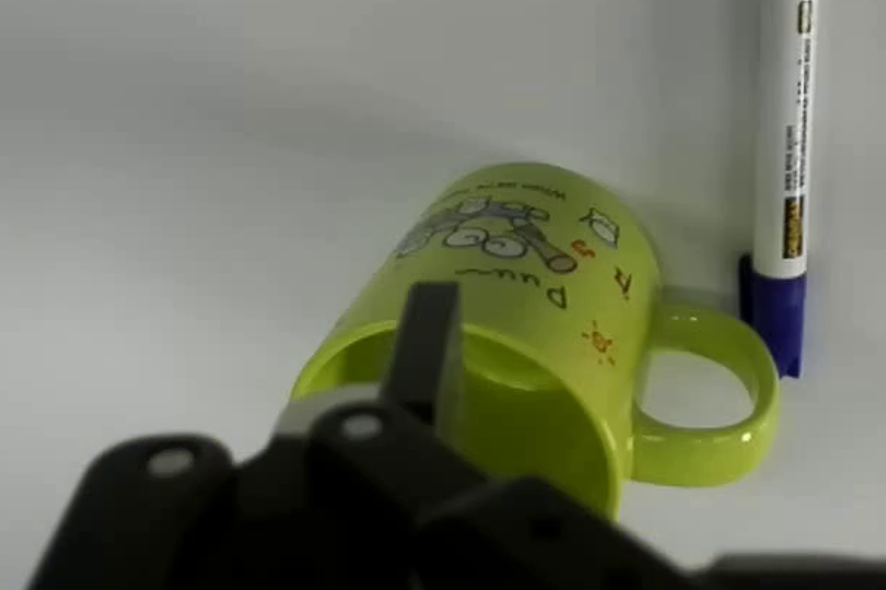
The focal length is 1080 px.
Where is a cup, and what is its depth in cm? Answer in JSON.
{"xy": [525, 237], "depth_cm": 28.8}
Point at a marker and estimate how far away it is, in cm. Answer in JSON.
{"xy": [773, 269], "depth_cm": 32.6}
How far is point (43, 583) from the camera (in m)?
0.092
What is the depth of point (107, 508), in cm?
10.1
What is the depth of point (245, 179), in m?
0.360
